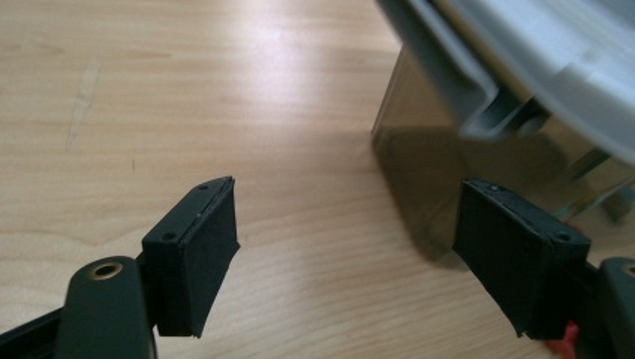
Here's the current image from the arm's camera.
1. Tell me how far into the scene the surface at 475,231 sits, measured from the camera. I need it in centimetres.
9.0 cm
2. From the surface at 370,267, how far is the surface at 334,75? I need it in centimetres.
17.8 cm
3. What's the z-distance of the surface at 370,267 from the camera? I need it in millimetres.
187 mm
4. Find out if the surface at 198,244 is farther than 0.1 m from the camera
no
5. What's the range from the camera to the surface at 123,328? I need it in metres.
0.048 m
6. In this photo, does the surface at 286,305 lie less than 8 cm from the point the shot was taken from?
no
